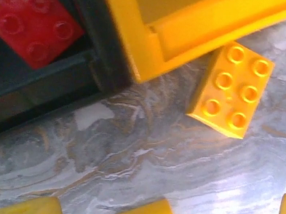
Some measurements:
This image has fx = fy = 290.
The arm's lateral step to align the jaws with the black bin located at [16, 107] is 6.6 cm to the left.
The tool-frame vertical offset from the gripper line to the black bin located at [16, 107] comes out to 1.7 cm up.
In the pointing direction, the distance still to close between the jaws and the black bin located at [16, 107] is 4.1 cm.
